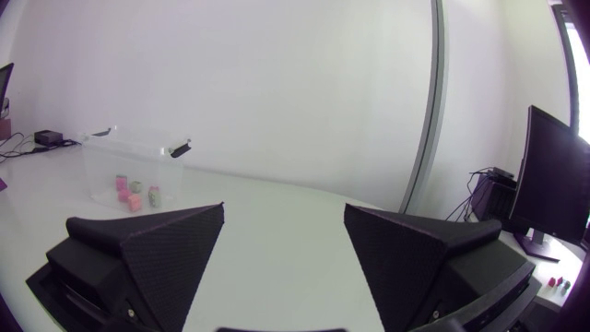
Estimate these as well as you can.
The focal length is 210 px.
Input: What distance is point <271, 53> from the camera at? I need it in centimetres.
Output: ~71.6 cm
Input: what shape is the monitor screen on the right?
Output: rectangular
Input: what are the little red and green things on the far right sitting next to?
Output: a black monitor
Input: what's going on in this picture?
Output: a gripper with two black fingers is over a white table, with a clear plastic bin holding a few pink and green items on the left and a black monitor on the right.
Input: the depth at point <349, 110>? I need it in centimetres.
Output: ~79.1 cm
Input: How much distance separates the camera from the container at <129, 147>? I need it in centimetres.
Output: ~32.8 cm
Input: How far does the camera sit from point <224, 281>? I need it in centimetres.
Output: ~28.9 cm
